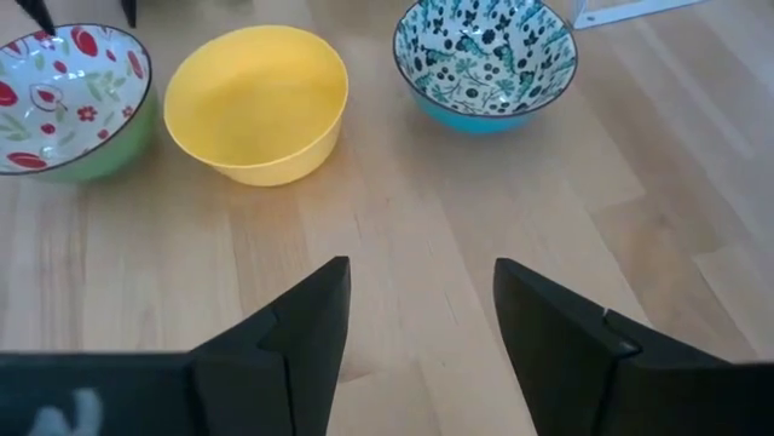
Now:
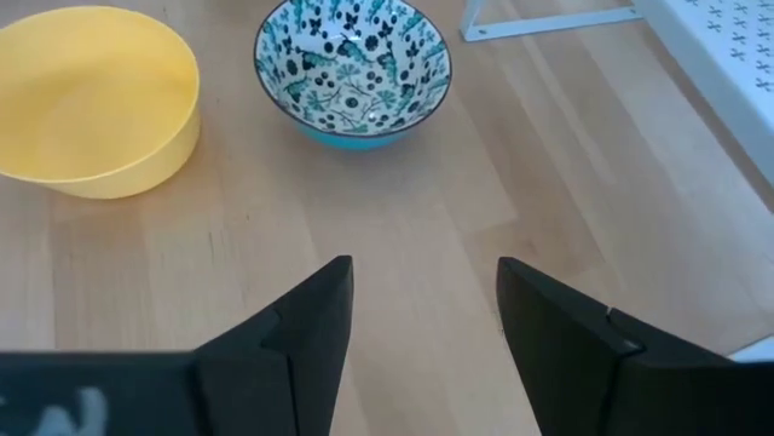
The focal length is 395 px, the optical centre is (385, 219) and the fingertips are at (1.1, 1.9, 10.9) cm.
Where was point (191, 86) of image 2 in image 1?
[340, 86]
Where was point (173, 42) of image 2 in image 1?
[322, 50]
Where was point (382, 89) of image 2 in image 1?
[500, 78]
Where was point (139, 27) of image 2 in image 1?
[297, 40]
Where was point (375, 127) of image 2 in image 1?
[498, 113]
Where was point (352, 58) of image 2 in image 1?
[469, 52]
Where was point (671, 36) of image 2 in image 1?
out of view
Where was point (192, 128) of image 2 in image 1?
[338, 124]
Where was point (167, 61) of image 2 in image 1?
[317, 66]
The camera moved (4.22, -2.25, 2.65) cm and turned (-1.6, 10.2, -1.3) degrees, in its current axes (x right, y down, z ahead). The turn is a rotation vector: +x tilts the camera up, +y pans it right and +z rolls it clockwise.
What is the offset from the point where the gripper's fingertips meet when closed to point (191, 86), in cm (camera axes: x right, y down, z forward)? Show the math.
Same point in image 1: (340, 86)
Lens distortion: small
Without the rotation = (340, 86) rotated by (1.6, -10.2, 1.3) degrees = (269, 67)
Shift in x = 269 - 191 = 78 px
Pixels from centre = 269 - 385 = -116 px
Depth = (focal length * move right - pixels from centre * move ahead) / shift = (395 * 4.22 - (-116) * 2.65) / 78 = (1666.9 - (-307.4)) / 78 = 1974.3 / 78 = 25.3 cm
Right of the camera = (x - centre x) * depth / focal length = (191 - 385) * 25.3 / 395 = -12.4 cm
Down from the camera = (y - centre y) * depth / focal length = (86 - 219) * 25.3 / 395 = -8.5 cm
Offset = (right, down, depth) - fingertips = (-12.4, -8.5, 25.3) - (1.1, 1.9, 10.9) = (-13.5, -10.4, 14.4) cm
Between the fingers? no
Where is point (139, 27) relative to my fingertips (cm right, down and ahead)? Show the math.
Same point in image 1: (297, 40)
Lens distortion: small
Without the rotation = (297, 40) rotated by (1.6, -10.2, 1.3) degrees = (222, 13)
Shift in x = 222 - 139 = 83 px
Pixels from centre = 222 - 385 = -163 px
Depth = (focal length * move right - pixels from centre * move ahead) / shift = (395 * 4.22 - (-163) * 2.65) / 83 = (1666.9 - (-431.95)) / 83 = 2098.85 / 83 = 25.3 cm
Right of the camera: about -16.0 cm
Down from the camera: about -12.5 cm
Offset = (right, down, depth) - fingertips = (-16.0, -12.5, 25.3) - (1.1, 1.9, 10.9) = (-17.1, -14.4, 14.4) cm
Between the fingers? no
